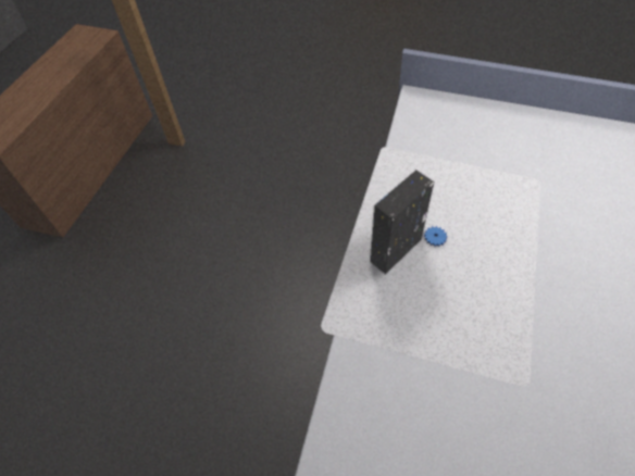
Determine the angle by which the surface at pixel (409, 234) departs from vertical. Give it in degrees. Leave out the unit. 0
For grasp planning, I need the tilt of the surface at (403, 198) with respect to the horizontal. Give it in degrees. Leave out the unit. 1
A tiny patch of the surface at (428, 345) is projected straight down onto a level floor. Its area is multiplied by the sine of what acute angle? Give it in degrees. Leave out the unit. 90
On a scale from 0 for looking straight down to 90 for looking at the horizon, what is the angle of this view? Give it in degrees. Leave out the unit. 34
